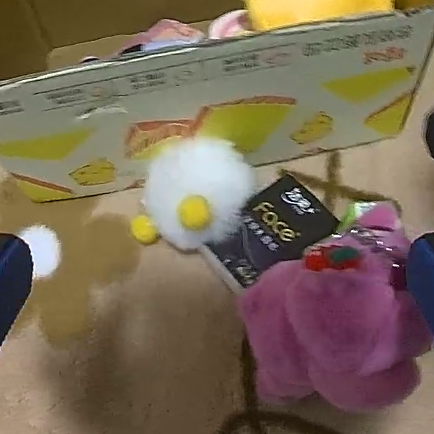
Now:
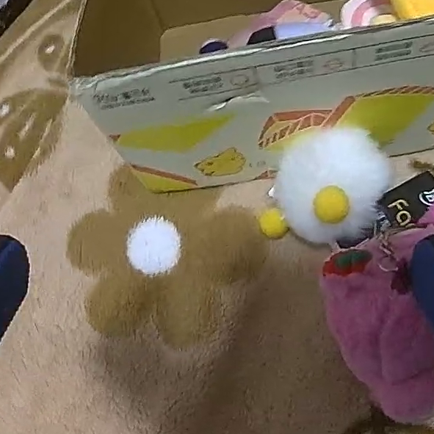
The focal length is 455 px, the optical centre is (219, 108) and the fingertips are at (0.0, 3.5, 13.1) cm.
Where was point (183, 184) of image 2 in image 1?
[61, 193]
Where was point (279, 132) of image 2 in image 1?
[143, 142]
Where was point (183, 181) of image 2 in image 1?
[61, 190]
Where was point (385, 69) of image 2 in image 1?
[236, 80]
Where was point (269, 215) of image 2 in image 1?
[138, 222]
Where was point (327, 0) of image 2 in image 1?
[204, 19]
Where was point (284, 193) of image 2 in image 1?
[151, 201]
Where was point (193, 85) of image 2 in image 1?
[57, 96]
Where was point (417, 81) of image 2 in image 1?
[270, 91]
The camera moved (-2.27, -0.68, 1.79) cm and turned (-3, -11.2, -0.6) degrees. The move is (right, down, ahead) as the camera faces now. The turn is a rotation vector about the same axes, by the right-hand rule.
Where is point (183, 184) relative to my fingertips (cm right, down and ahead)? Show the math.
Same point in image 1: (61, 193)
Lens distortion: too large to triangulate
Estimated depth ≈ 26.3 cm
Right of the camera = (x - centre x) * depth / focal length = (183 - 219) * 26.3 / 455 = -2.1 cm
Down from the camera = (y - centre y) * depth / focal length = (184 - 108) * 26.3 / 455 = 4.4 cm
Offset = (right, down, depth) - fingertips = (-2.1, 4.4, 26.3) - (0.0, 3.5, 13.1) = (-2.1, 0.9, 13.2) cm
Between the fingers? no
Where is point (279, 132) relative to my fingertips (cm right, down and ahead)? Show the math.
Same point in image 1: (143, 142)
Lens distortion: small
With the camera's turn undone = (143, 142) rotated by (3, 11.2, 0.6) degrees = (233, 117)
Disparity in x = 233 - 279 = -46 px
Pixels from centre = 233 - 219 = 14 px
Depth = (focal length * move right - pixels from centre * move ahead) / disparity = (455 * (-2.27) - 14 * 1.79) / (-46) = (-1032.85 - 25.06) / (-46) = -1057.91 / (-46) = 23.0 cm
Right of the camera = (x - centre x) * depth / focal length = (279 - 219) * 23.0 / 455 = 3.0 cm
Down from the camera = (y - centre y) * depth / focal length = (132 - 108) * 23.0 / 455 = 1.2 cm
Offset = (right, down, depth) - fingertips = (3.0, 1.2, 23.0) - (0.0, 3.5, 13.1) = (3.0, -2.3, 9.9) cm
Between the fingers? no
